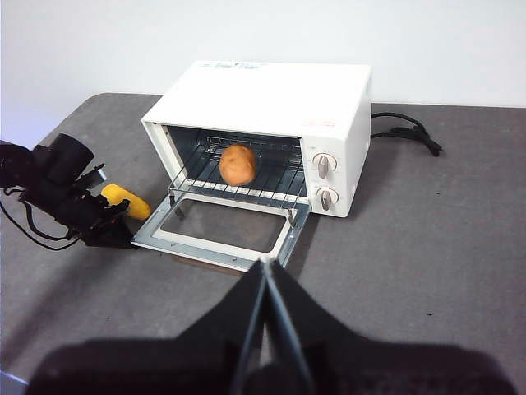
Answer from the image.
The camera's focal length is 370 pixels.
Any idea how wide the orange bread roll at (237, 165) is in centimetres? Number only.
6.3
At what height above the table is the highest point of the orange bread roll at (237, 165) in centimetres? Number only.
14.5
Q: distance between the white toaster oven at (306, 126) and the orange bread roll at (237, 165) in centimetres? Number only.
14.4
